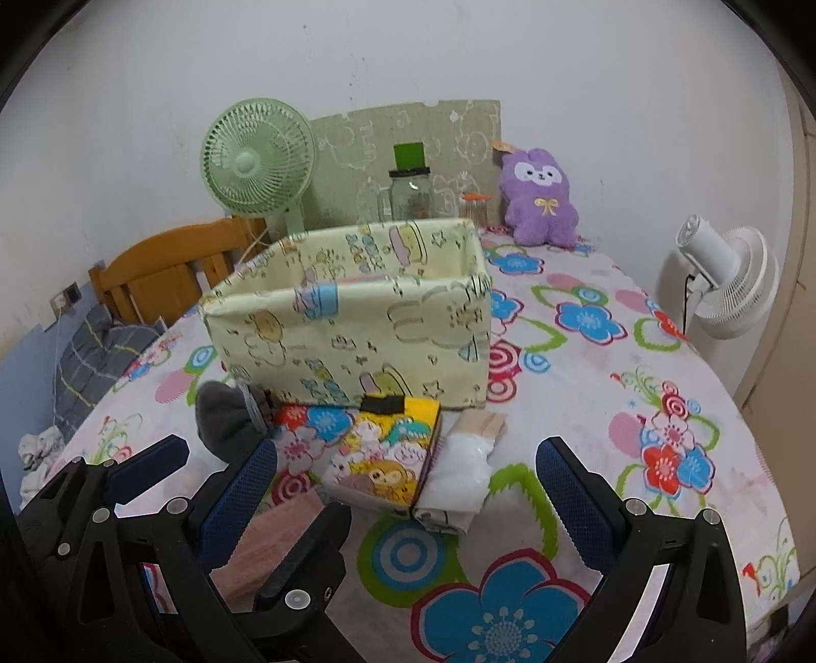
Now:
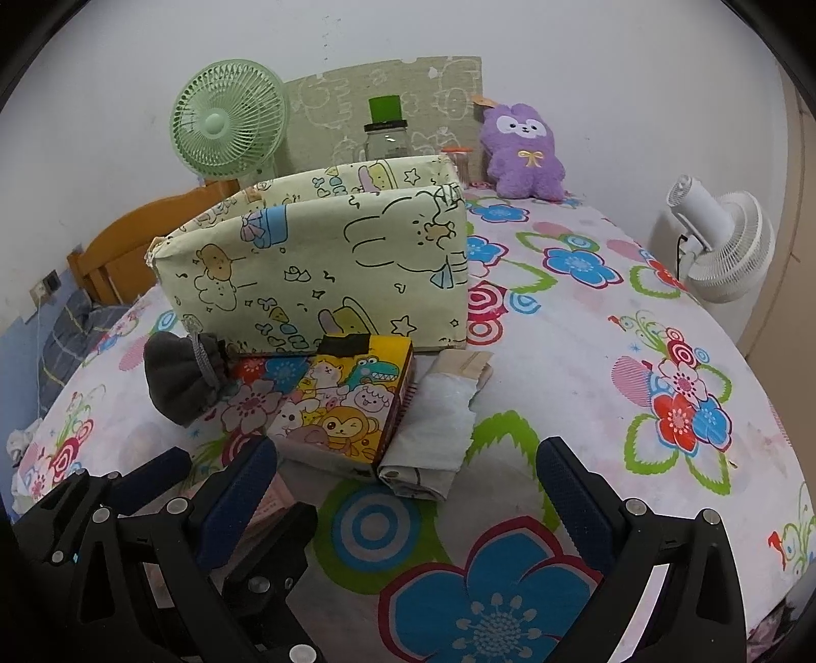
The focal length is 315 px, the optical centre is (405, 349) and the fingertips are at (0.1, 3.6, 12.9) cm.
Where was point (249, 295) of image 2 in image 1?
[297, 355]
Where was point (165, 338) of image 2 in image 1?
[217, 388]
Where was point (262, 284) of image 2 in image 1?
[310, 348]
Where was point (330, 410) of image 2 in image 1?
[375, 462]
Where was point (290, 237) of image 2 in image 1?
[340, 313]
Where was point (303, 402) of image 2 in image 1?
[350, 454]
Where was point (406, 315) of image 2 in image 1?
[436, 380]
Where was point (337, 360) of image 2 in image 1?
[377, 418]
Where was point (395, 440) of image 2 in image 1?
[426, 486]
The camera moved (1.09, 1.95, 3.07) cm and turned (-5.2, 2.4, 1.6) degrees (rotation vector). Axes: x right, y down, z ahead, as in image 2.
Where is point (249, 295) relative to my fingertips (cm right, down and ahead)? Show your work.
Same point in image 1: (297, 355)
Lens distortion: too large to triangulate
Estimated depth ≈ 16.1 cm
Right of the camera ≈ -8.9 cm
Down from the camera ≈ -3.1 cm
From the fingertips = (right, down, depth) - fingertips = (-8.9, -3.1, 16.1) - (0.1, 3.6, 12.9) = (-9.0, -6.7, 3.2) cm
Between the fingers? no
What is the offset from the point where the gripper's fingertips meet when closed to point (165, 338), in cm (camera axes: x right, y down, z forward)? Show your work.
Same point in image 1: (217, 388)
Lens distortion: too large to triangulate
Estimated depth ≈ 14.7 cm
Right of the camera ≈ -14.3 cm
Down from the camera ≈ -0.6 cm
From the fingertips = (right, down, depth) - fingertips = (-14.3, -0.6, 14.7) - (0.1, 3.6, 12.9) = (-14.4, -4.2, 1.8) cm
Between the fingers? no
